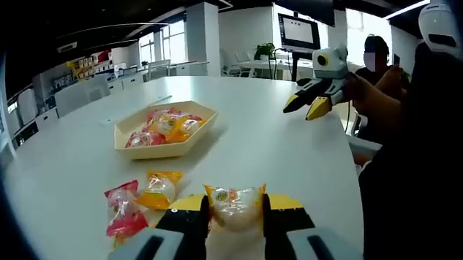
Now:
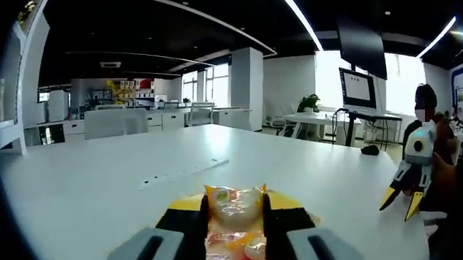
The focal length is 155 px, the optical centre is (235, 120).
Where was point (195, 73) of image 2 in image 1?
[151, 34]
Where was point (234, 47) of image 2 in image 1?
[188, 4]
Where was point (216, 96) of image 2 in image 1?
[174, 53]
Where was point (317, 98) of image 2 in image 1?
[272, 46]
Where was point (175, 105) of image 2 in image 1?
[134, 70]
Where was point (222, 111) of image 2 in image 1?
[179, 66]
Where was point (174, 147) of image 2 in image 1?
[130, 97]
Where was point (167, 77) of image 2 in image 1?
[124, 45]
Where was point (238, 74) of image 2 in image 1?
[194, 30]
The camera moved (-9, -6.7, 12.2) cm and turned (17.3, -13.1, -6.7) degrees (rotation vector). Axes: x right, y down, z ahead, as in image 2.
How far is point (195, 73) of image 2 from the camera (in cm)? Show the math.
Same point in image 1: (151, 34)
Lens distortion: too large to triangulate
Estimated depth ≈ 572.7 cm
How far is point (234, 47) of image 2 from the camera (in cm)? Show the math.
Same point in image 1: (188, 4)
Lens distortion: too large to triangulate
Estimated depth ≈ 432.4 cm
